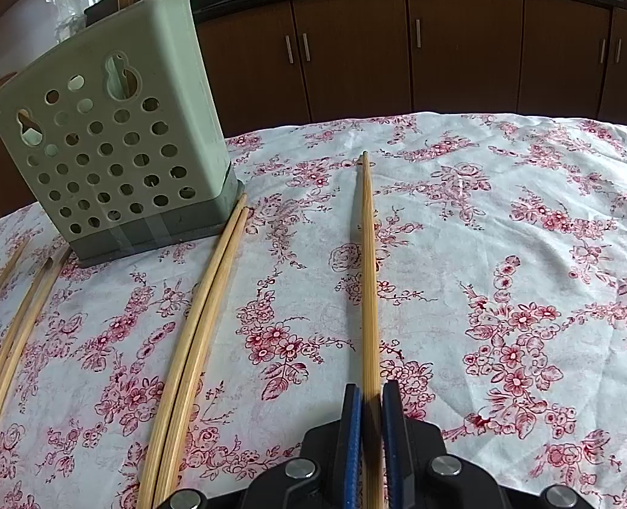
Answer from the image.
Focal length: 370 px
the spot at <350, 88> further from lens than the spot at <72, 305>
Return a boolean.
true
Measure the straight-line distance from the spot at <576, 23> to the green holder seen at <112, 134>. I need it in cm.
152.3 cm
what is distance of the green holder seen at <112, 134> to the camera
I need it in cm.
17.5 cm
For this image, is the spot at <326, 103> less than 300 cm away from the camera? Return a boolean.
true
